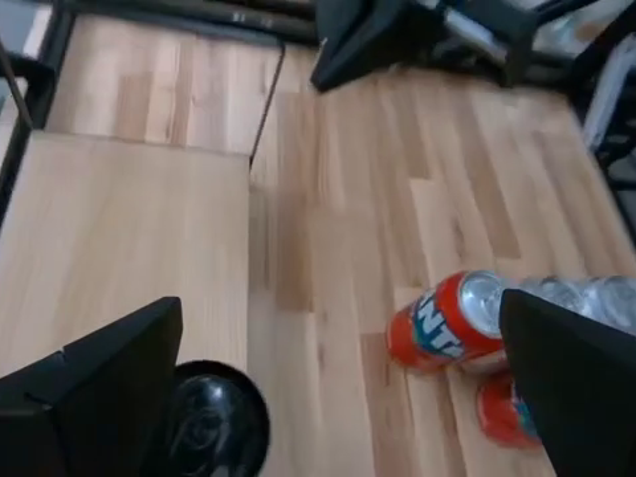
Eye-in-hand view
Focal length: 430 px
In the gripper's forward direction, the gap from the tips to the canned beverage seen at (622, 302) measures 221 mm.
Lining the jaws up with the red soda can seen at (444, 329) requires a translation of 108 mm right and 121 mm down.
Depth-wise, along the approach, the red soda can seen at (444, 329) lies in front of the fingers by 192 mm.
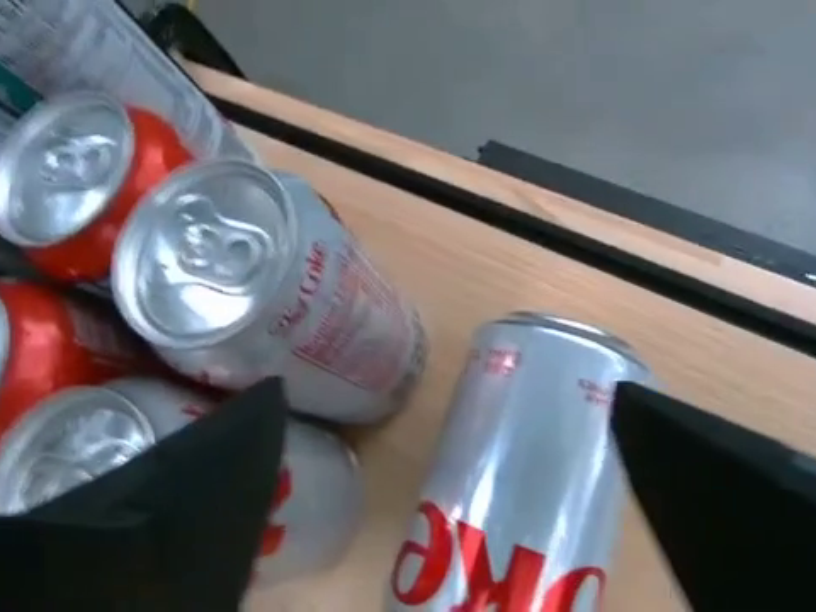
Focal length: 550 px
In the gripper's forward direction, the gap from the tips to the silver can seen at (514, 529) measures 31 mm.
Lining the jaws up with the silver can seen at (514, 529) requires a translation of 20 mm right and 61 mm down.
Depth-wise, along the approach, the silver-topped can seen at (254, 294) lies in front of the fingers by 35 mm.
